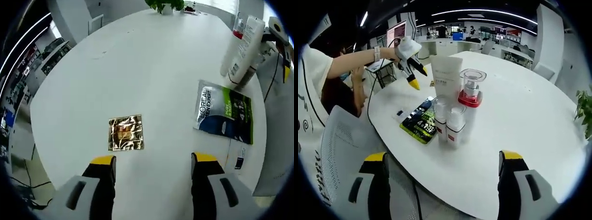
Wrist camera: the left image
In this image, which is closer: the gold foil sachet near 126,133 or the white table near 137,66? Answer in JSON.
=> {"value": "gold foil sachet"}
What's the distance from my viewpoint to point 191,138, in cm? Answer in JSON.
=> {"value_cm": 15.1}
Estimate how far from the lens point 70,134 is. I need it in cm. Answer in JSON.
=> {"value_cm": 18.9}
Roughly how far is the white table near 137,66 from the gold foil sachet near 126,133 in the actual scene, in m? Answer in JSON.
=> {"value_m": 0.176}
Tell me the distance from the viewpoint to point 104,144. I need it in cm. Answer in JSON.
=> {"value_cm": 16.8}
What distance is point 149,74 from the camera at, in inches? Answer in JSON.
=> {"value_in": 9.0}
